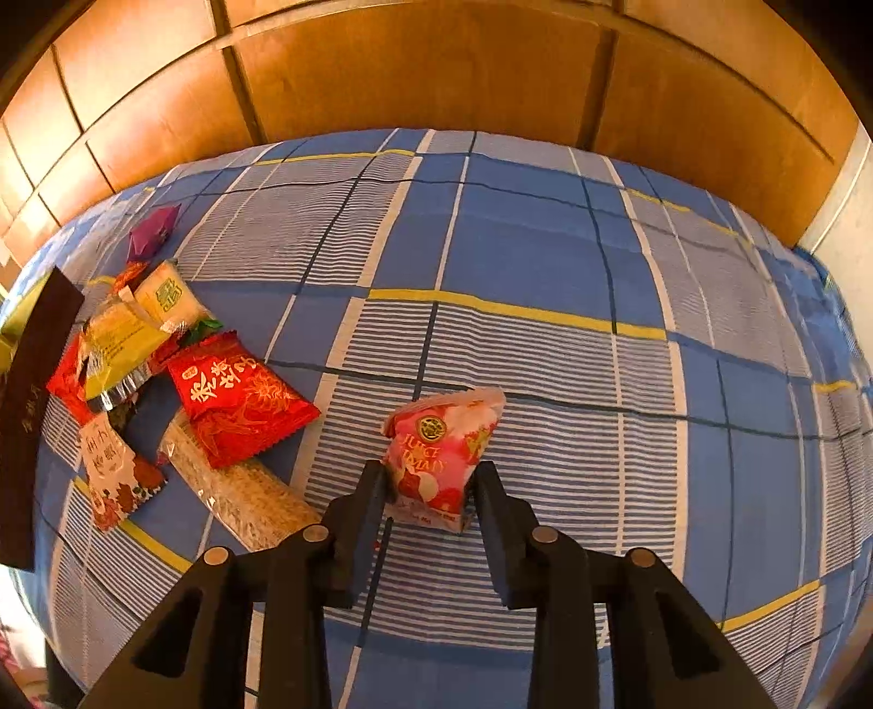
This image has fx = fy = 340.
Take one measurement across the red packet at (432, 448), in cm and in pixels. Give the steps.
True size ≈ 4.7 cm
Edges: (409, 520), (451, 393)
Apparent size = √((451 − 409)² + (520 − 393)²) = 134 px
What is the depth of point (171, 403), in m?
0.143
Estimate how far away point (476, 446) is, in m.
0.106
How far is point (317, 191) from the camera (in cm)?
21.5
